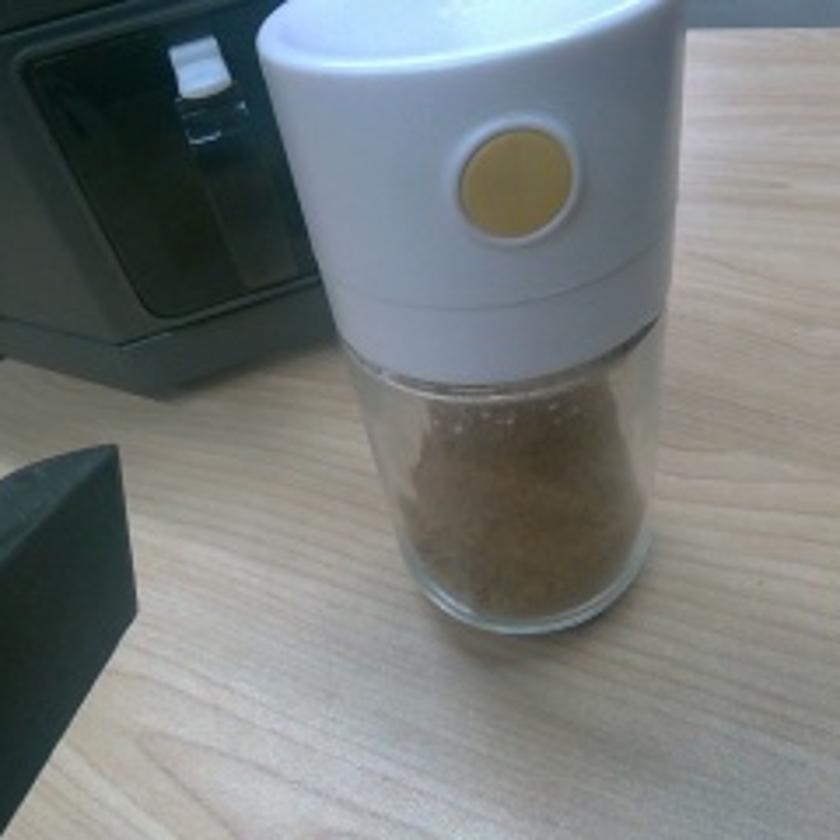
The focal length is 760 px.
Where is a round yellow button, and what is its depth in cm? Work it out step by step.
Pixel: (519, 169)
Endpoints: (463, 183), (572, 183)
Apparent size = 572 − 463 = 109 px
Actual size ≈ 1.4 cm
Depth = focal length × actual size ÷ apparent size = 760 × 1.4 ÷ 109 = 9.8 cm
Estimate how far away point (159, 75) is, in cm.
18.8
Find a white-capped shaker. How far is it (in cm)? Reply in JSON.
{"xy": [477, 113], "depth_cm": 8.7}
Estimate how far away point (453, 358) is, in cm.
11.1
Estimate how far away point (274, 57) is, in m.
0.095
